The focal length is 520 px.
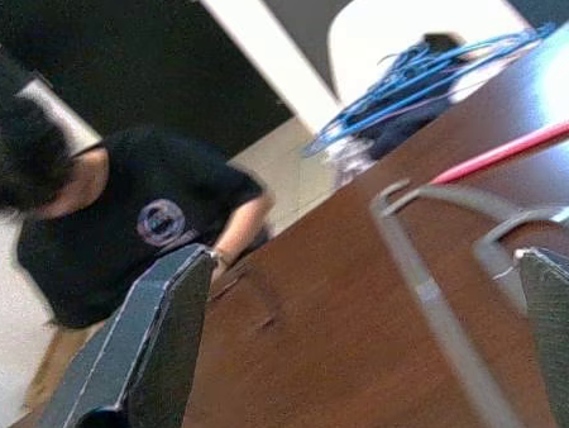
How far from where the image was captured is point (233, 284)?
1.846 feet

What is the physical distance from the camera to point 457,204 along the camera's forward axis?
411 millimetres

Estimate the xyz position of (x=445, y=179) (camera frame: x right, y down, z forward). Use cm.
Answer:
(14.0, -3.0, 44.1)

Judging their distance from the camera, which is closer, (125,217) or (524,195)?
(524,195)

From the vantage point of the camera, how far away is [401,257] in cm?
41.3

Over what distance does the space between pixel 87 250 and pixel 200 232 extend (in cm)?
20.5

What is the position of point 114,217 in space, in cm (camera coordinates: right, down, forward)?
(-30.8, 0.5, 96.6)

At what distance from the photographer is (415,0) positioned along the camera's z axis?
82.2cm

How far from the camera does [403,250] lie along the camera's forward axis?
0.416 m

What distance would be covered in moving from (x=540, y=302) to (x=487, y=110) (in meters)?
0.413

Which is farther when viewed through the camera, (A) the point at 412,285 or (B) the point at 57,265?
(B) the point at 57,265

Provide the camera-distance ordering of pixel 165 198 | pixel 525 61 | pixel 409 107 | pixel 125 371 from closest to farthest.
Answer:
pixel 125 371 < pixel 525 61 < pixel 409 107 < pixel 165 198

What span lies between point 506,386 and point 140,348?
263 millimetres

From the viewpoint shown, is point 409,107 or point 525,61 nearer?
point 525,61

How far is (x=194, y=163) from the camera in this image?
3.210 feet

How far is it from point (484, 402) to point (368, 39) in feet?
2.302

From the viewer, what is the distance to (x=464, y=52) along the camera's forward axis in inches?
29.01

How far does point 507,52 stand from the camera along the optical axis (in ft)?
2.275

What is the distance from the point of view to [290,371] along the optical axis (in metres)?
0.412

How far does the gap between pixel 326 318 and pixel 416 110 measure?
0.386 meters

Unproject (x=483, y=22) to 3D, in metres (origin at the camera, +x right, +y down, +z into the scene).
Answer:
(0.310, -0.300, 0.777)

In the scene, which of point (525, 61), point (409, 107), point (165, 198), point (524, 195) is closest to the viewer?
point (524, 195)

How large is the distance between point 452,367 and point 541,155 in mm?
184
